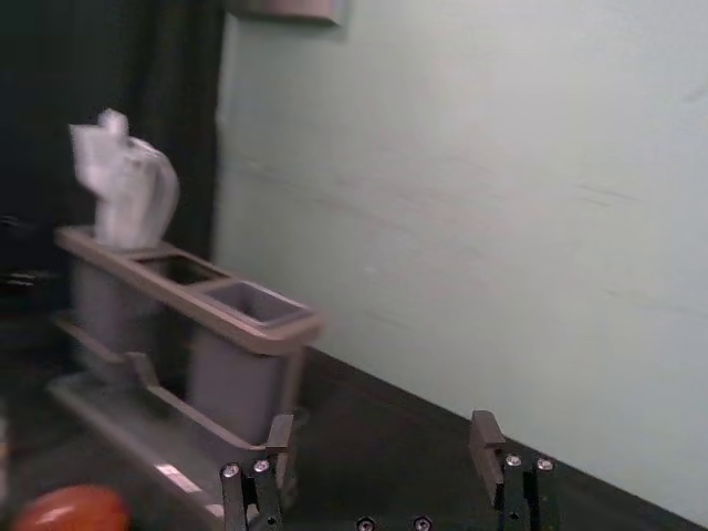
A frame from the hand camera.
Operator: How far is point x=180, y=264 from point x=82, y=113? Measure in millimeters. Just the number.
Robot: 665
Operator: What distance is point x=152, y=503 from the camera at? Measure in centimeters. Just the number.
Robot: 31.9
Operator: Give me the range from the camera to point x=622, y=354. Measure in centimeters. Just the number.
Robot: 70.5
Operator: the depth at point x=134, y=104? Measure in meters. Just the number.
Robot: 0.887
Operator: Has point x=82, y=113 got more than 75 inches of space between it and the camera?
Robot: no
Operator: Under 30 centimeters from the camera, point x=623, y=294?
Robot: no
